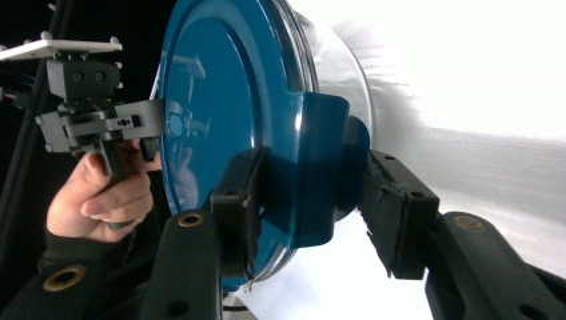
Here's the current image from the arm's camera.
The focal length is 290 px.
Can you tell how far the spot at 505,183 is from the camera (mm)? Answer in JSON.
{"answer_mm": 261}
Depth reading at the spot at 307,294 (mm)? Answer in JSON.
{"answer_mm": 417}
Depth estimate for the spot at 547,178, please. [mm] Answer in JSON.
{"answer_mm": 240}
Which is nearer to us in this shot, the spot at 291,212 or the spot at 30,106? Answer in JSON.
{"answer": "spot at 291,212"}
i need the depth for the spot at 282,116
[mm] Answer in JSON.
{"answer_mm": 89}
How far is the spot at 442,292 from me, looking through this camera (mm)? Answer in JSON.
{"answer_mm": 64}
